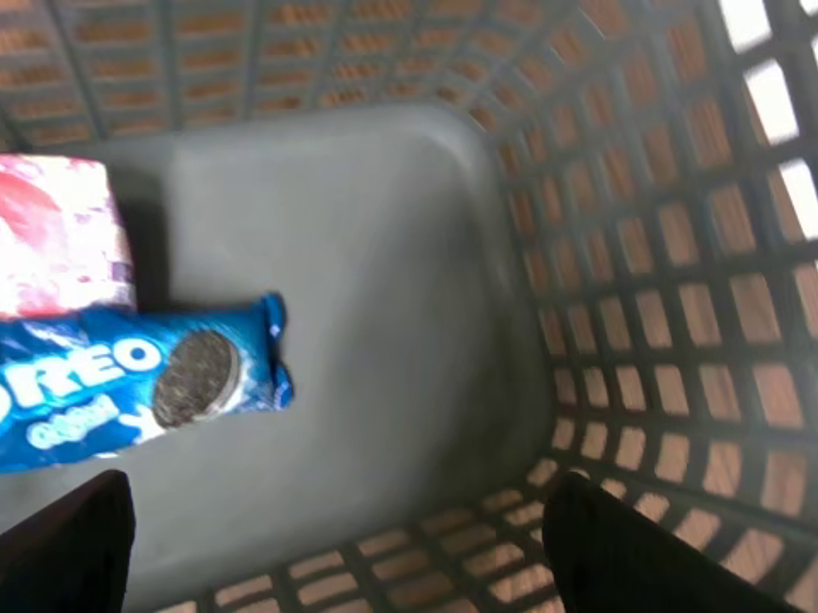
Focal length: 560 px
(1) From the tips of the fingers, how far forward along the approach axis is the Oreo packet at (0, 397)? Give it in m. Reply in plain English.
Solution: Around 0.096 metres to go.
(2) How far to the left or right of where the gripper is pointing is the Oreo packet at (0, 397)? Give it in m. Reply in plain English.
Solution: Best guess: 0.123 metres left.
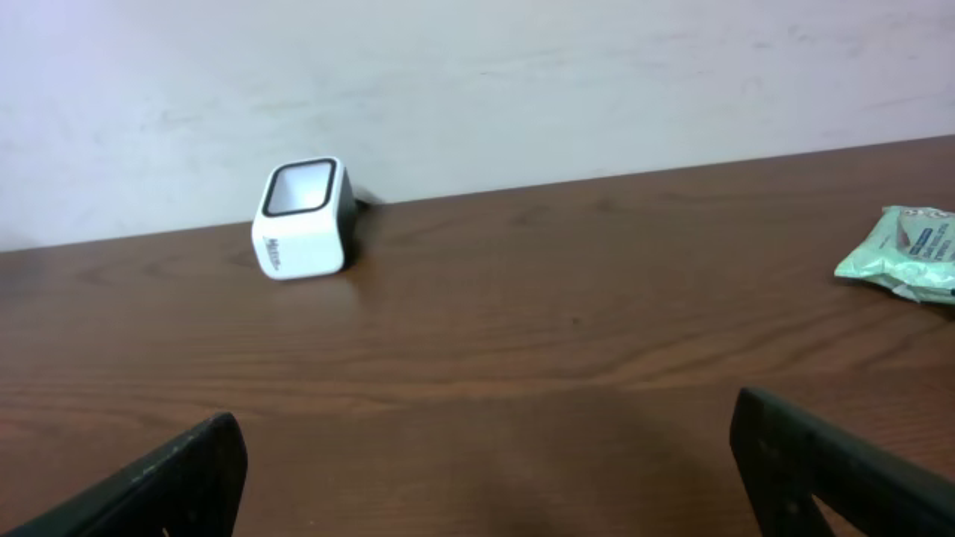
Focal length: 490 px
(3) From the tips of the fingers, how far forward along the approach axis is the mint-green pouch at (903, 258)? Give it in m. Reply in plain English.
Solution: Around 0.240 metres to go.
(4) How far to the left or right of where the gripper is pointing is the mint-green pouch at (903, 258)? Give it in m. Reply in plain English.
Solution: Best guess: 0.302 metres right.
